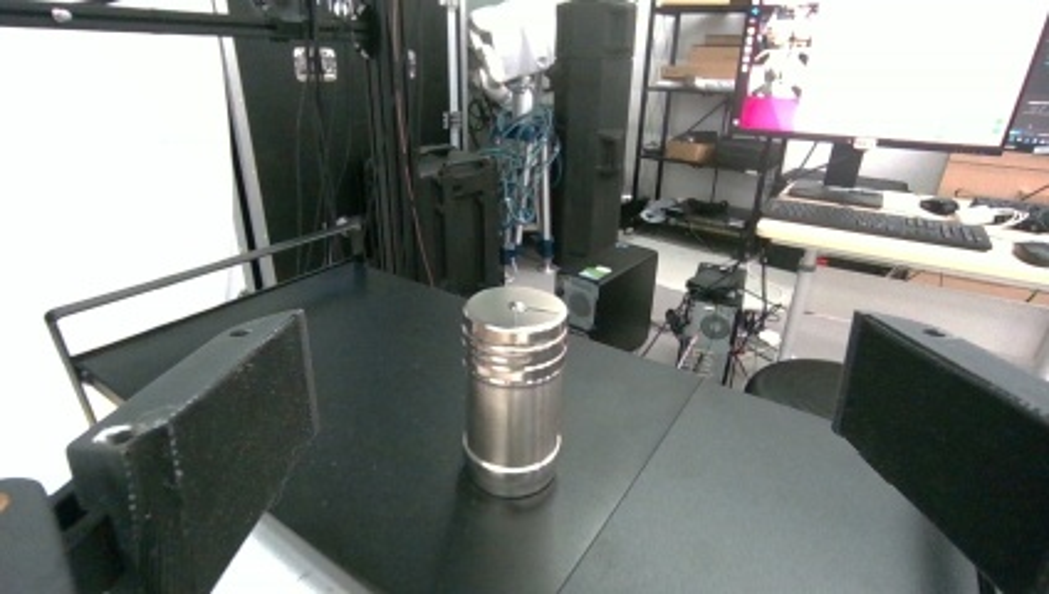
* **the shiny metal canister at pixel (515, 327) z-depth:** 19 cm.
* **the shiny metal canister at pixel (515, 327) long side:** 9 cm.
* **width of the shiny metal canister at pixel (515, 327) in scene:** 4 cm.
